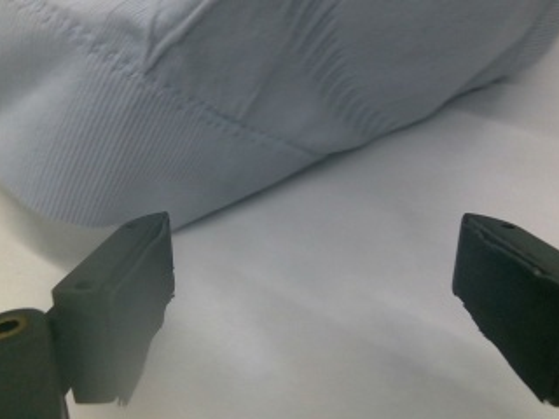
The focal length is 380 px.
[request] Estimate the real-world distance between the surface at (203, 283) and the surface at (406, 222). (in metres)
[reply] 0.080 m or so.
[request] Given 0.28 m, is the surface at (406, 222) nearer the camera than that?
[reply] yep
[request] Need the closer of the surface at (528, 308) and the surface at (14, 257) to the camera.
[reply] The surface at (528, 308) is closest.
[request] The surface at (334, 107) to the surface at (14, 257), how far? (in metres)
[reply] About 0.133 m apart.
